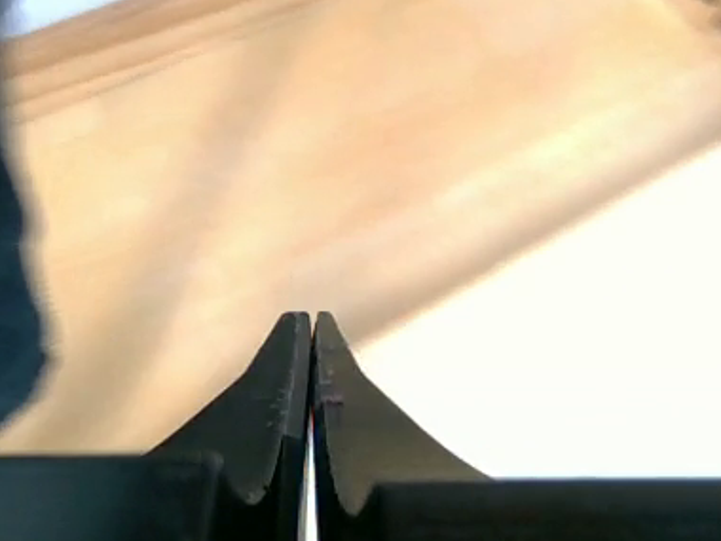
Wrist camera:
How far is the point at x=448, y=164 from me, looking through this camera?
About 414 millimetres.
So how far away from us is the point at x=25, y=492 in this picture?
About 33 millimetres.
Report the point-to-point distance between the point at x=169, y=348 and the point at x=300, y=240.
About 86 millimetres.
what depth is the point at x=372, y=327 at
About 368 millimetres.
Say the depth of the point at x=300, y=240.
About 382 millimetres.
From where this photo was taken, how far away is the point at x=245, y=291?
About 366 millimetres.
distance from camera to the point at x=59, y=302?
About 349 millimetres.
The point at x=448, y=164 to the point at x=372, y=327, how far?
About 107 millimetres.
